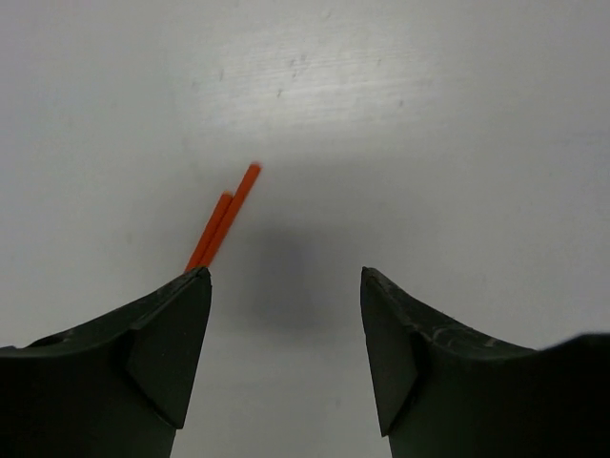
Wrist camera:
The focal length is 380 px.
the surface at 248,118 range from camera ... 228 millimetres
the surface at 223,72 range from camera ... 221 millimetres
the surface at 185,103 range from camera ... 226 millimetres
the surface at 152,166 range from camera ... 235 millimetres
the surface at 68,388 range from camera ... 59 millimetres
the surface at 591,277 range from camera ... 254 millimetres
